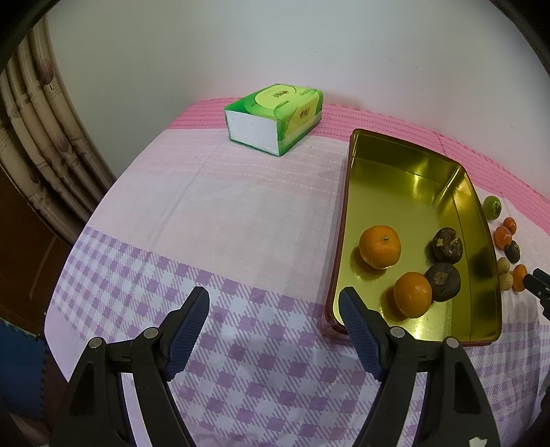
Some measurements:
Relative to the camera, the spot at pixel x=293, y=233 sits at a depth of eight inches.
In the real scene, the spot at pixel x=277, y=355 and the spot at pixel x=380, y=192 are separated by eight inches, point to point.
Seen from the camera, the spot at pixel x=380, y=192 lies at a depth of nine inches.
For the spot at pixel x=259, y=269 versus the spot at pixel x=148, y=220, closer to the camera is the spot at pixel x=259, y=269.
Seen from the camera, the spot at pixel x=277, y=355 lies at a depth of six inches.
